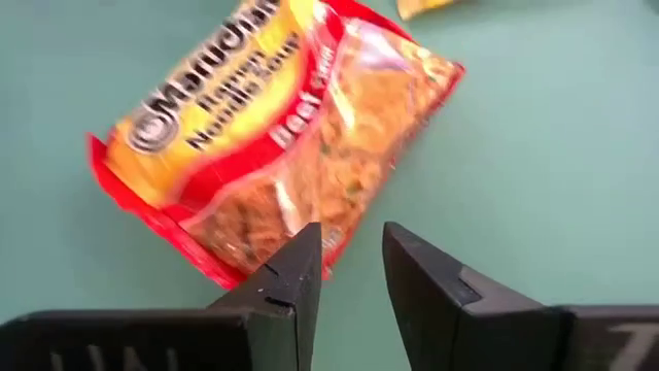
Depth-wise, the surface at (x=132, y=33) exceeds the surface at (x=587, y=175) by 1.1 inches.
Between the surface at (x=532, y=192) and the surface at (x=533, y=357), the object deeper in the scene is the surface at (x=532, y=192).
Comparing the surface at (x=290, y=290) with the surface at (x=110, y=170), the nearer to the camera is the surface at (x=290, y=290).
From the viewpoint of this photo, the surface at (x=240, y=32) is 5.6 inches away.
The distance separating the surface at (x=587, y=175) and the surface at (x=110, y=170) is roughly 8.3 inches.
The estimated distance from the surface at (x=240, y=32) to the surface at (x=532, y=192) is 6.0 inches.
